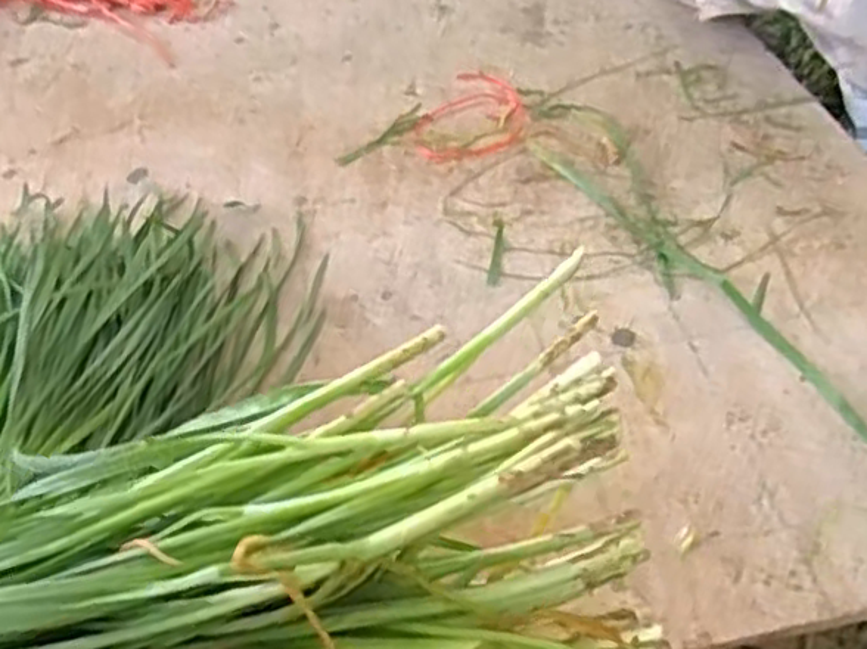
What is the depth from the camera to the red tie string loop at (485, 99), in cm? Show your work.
Edges: (419, 120), (529, 120)
Actual span across the line of sight ~ 10.1 cm
Span in pixels = 529 - 419 = 110 px
Focal length ~ 920 px
Depth = focal length * actual span / span in pixels = 920 * 10.1 / 110 = 84.5 cm
